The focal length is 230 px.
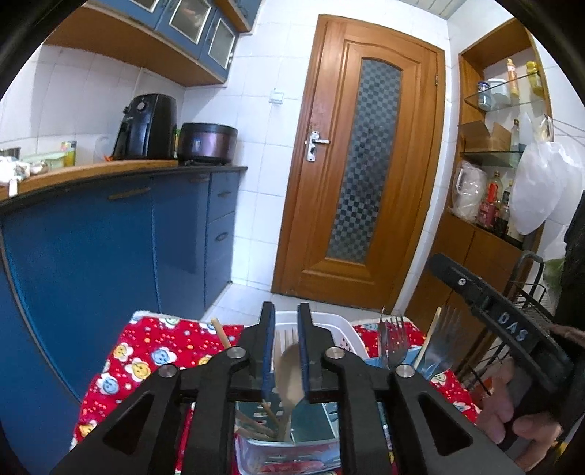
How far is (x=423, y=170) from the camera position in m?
1.11

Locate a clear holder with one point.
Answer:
(289, 446)

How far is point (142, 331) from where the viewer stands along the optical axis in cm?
30.0

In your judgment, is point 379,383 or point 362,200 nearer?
point 379,383

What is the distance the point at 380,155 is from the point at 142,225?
1204 mm

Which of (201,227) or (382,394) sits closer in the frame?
(382,394)

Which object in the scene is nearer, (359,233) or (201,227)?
(201,227)

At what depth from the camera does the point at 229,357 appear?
7.3 cm

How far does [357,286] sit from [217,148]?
45.61 inches

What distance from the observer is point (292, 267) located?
55.74 inches

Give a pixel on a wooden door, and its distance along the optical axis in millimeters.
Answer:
[366, 164], 1161 millimeters

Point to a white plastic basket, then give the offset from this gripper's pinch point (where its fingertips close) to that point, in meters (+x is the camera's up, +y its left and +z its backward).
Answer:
[329, 322], offset (-0.070, -0.061, -0.184)

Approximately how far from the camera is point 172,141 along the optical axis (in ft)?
2.53

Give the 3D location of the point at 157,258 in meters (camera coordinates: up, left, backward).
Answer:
(-0.025, 0.427, -0.654)

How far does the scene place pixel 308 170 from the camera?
3.943ft

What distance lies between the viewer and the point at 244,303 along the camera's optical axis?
4.434 ft

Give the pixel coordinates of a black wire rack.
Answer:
(527,292)

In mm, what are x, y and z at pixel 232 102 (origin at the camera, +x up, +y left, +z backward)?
(898, 335, -1129)

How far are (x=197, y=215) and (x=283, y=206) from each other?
1.894 feet

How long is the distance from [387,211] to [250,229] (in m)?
0.84

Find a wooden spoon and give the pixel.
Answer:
[290, 375]

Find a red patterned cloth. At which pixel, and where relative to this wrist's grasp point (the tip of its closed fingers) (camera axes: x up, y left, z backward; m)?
(146, 358), offset (-0.124, 0.207, -0.125)

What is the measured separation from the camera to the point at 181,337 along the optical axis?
313 millimetres
